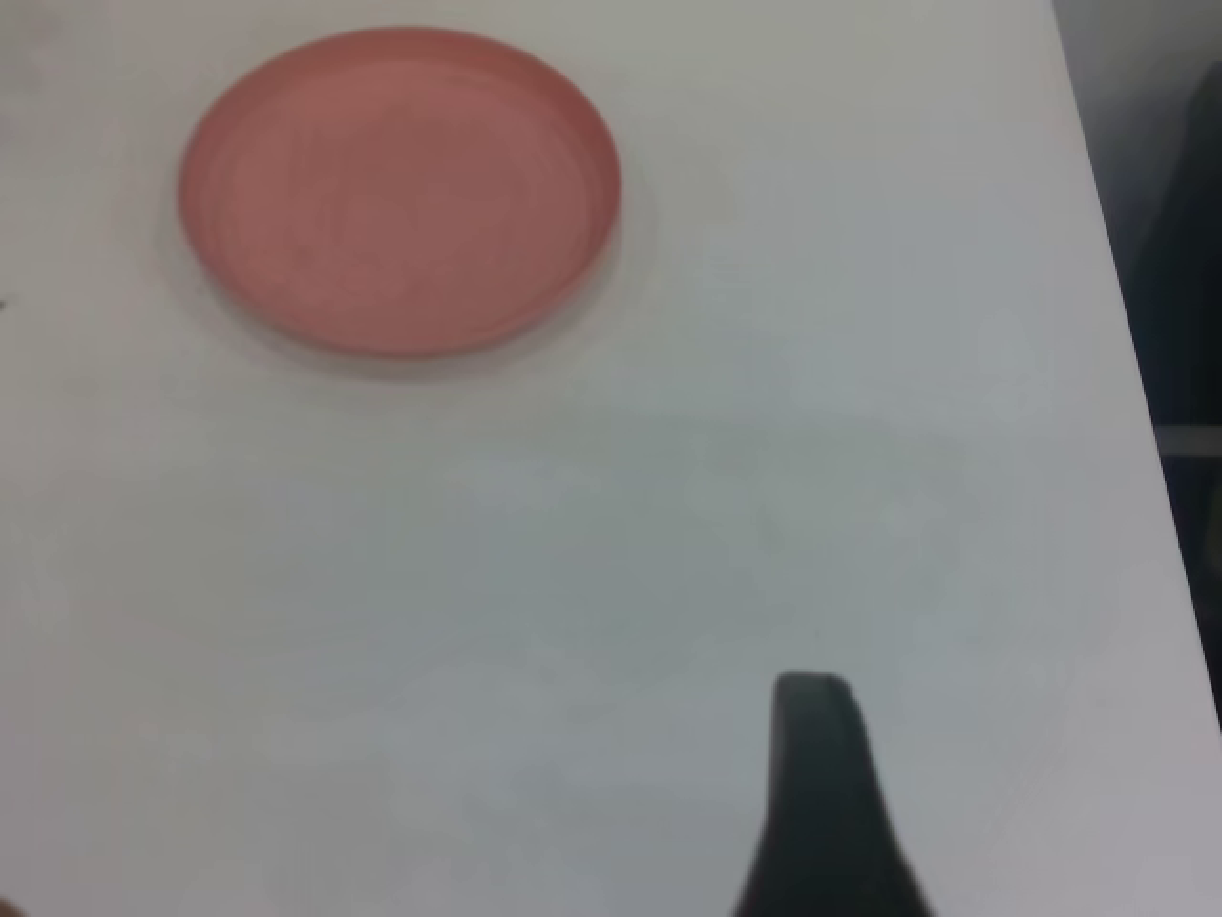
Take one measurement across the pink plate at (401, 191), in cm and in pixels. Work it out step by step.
Actual size ≈ 20.6 cm
Edges: (180, 191), (619, 191)
Apparent size = 619 - 180 = 439 px
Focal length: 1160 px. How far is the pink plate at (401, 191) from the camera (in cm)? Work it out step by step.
Distance = focal length · actual size / apparent size = 1160 · 20.6 / 439 = 54.4 cm
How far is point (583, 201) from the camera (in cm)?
56.7
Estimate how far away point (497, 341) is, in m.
0.519
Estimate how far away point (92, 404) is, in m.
0.495
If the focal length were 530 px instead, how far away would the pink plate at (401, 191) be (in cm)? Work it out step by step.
Distance = focal length · actual size / apparent size = 530 · 20.6 / 439 = 24.9 cm
